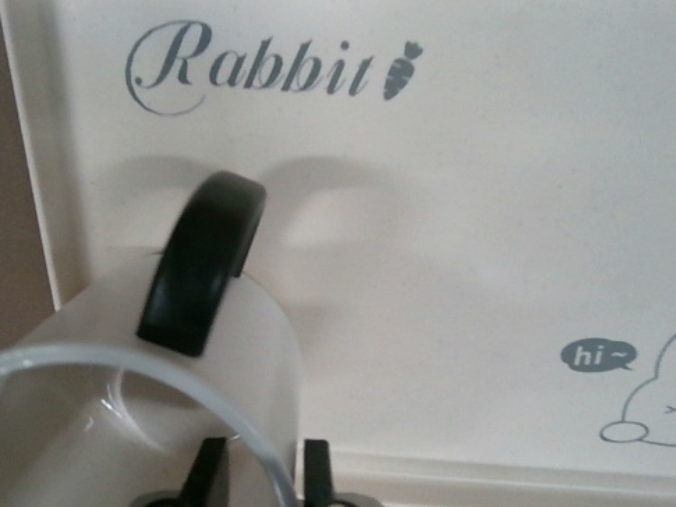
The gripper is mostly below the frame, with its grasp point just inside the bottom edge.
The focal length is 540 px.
Input: what correction lines the end effector up with the cup near <113, 435>? horizontal and vertical
Output: left: 5.9 centimeters and up: 0.3 centimeters
Input: Robot, how far forward along the tool axis is the cup near <113, 435> from your fingertips?
Output: ~3.9 centimeters
